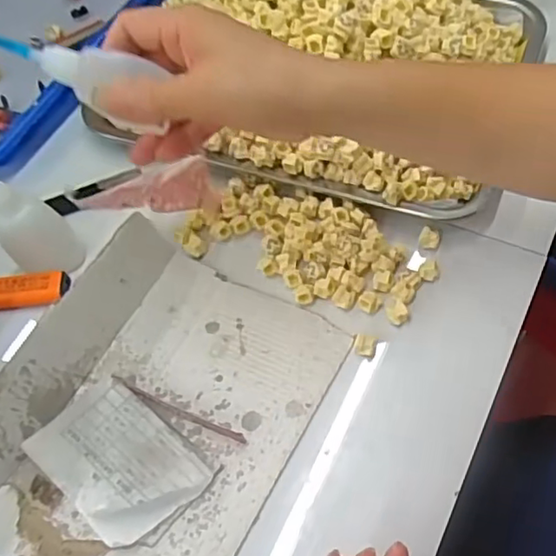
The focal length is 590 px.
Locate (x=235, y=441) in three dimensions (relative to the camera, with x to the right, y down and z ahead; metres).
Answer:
(-0.026, 0.110, 0.389)

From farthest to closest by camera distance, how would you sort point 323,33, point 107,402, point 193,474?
1. point 323,33
2. point 107,402
3. point 193,474

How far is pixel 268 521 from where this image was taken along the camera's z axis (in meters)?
0.357

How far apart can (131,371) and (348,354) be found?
6.00 inches

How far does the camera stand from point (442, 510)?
34.0 centimetres

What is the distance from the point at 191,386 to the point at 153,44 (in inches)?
8.19

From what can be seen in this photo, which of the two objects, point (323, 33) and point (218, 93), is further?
point (323, 33)

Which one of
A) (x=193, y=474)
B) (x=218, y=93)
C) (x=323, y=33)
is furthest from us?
(x=323, y=33)

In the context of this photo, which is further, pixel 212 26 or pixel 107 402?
pixel 107 402

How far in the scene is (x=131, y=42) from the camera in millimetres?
369

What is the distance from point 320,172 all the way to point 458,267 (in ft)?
0.422

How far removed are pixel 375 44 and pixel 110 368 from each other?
1.004 feet

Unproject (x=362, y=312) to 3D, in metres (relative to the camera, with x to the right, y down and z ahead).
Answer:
(0.064, 0.027, 0.427)

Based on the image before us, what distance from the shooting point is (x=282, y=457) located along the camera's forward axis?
0.378 metres

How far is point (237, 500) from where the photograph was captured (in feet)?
1.208

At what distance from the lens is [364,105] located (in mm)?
336

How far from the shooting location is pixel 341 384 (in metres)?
0.397

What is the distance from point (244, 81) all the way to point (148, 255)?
17.6 centimetres

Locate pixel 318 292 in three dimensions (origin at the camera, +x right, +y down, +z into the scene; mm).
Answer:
(33, 14, 438)

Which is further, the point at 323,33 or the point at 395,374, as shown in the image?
the point at 323,33

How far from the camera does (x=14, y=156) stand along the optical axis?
55.3 cm

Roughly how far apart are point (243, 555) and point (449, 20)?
1.446ft

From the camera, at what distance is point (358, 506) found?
34.9 cm
